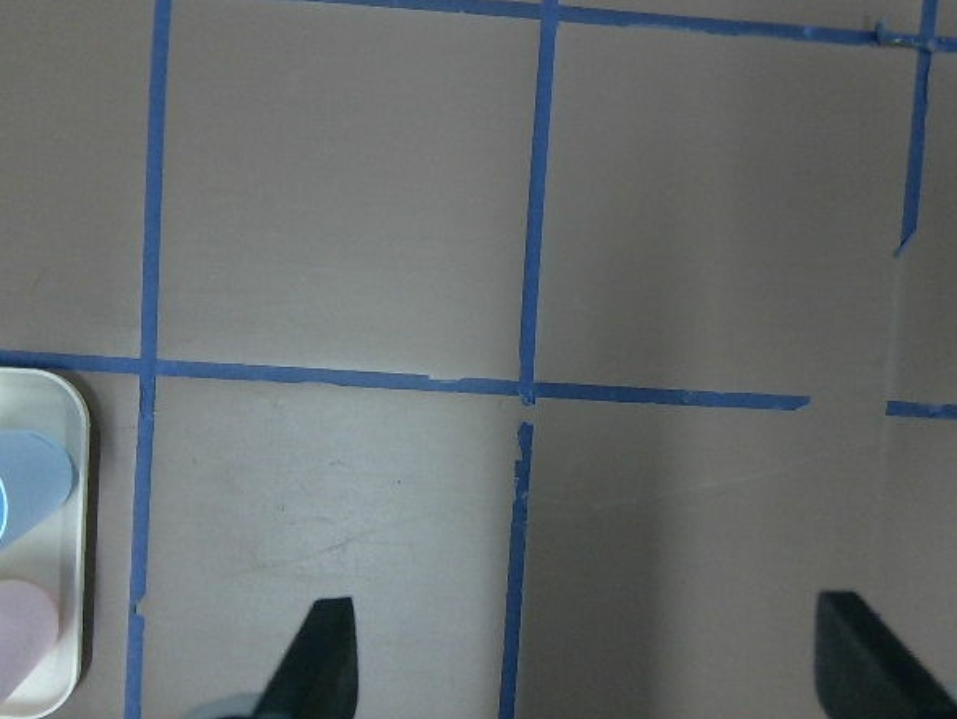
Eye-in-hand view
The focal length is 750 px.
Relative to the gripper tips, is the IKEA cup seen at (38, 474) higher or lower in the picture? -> The IKEA cup seen at (38, 474) is higher in the picture.
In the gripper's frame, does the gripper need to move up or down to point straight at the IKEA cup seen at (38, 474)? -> For pointing at the IKEA cup seen at (38, 474), the required vertical shift in the gripper frame is down.
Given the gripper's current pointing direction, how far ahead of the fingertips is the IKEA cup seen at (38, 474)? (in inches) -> Along the tool axis, the IKEA cup seen at (38, 474) sits beyond the tool tip by 10.2 in.
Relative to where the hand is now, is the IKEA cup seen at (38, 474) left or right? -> In this image, the IKEA cup seen at (38, 474) sits on the gripper's left.
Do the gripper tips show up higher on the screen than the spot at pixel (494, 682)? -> Yes.
